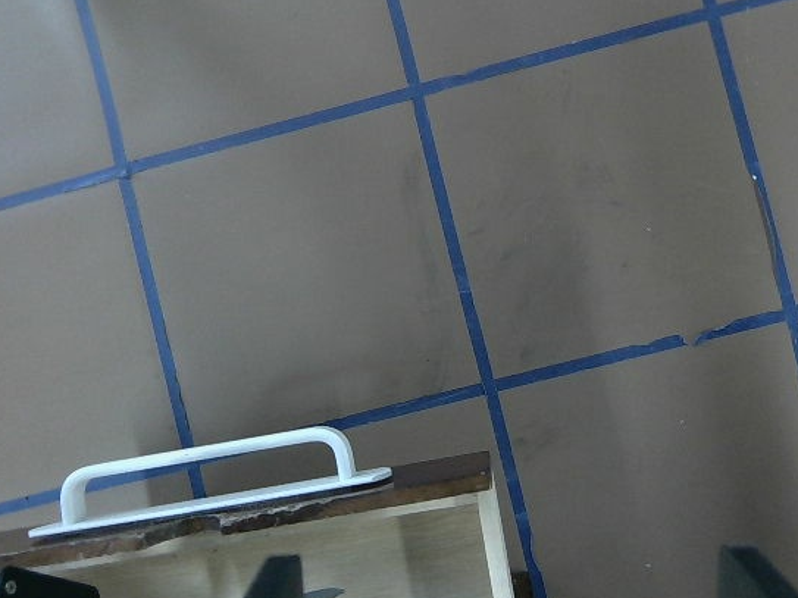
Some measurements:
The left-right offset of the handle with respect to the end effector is 9.1 inches to the left.
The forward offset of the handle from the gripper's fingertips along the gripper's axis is 8.8 inches.
